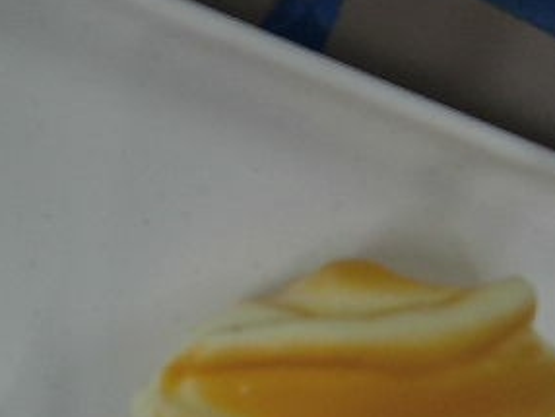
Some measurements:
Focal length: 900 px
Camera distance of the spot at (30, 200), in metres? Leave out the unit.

0.136

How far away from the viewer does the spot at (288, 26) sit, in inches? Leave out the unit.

5.4

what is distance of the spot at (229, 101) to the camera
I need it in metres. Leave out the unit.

0.135

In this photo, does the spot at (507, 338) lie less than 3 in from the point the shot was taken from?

no

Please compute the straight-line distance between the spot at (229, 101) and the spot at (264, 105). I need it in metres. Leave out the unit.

0.005

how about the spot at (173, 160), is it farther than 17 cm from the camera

no

